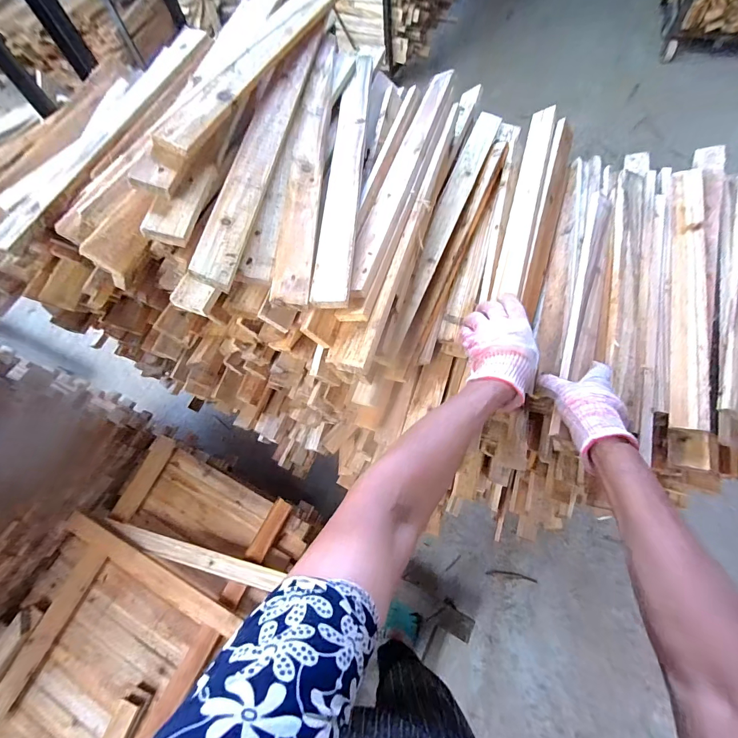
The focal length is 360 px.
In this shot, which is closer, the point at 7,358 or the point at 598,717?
the point at 7,358

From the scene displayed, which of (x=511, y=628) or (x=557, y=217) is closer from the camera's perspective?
(x=557, y=217)

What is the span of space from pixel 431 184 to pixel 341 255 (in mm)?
233

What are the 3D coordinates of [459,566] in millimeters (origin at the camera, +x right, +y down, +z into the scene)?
(311, 675, 1236)

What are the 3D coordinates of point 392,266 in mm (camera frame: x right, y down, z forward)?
(31, -132, 467)

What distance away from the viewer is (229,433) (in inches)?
59.43

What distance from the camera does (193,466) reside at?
1.007 m

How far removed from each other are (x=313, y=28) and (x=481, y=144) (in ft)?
1.075

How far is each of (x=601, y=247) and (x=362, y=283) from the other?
45.0 centimetres

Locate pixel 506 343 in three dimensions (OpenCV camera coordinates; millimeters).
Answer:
(177, -33, 461)

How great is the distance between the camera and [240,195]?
1.383 feet

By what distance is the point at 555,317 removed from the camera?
55.7 centimetres

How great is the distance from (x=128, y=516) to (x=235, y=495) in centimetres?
27.3

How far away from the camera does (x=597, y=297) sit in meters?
0.567

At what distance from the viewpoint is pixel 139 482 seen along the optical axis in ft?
3.169

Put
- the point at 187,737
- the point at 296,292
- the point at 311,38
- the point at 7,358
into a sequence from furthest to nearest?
the point at 7,358 → the point at 311,38 → the point at 296,292 → the point at 187,737

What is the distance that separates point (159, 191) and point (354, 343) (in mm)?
262

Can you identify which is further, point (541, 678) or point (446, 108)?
point (541, 678)

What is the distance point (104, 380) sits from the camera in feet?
5.867

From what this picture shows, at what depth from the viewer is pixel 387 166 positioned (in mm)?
540

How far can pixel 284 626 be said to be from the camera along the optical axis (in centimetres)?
20.7

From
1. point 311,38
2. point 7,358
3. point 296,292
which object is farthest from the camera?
point 7,358

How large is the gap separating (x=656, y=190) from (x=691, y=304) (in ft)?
0.840
